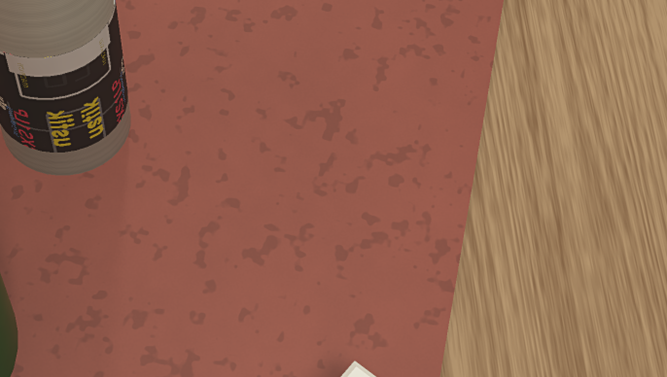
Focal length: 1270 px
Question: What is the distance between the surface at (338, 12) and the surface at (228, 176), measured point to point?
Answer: Approx. 3.5 inches.

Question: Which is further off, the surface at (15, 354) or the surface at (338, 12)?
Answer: The surface at (338, 12).

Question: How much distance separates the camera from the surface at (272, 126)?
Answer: Approx. 18.6 inches.

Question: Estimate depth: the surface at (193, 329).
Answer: Approx. 16.8 inches.

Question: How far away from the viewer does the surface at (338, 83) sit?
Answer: Approx. 19.1 inches.

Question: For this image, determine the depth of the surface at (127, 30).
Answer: Approx. 19.4 inches.

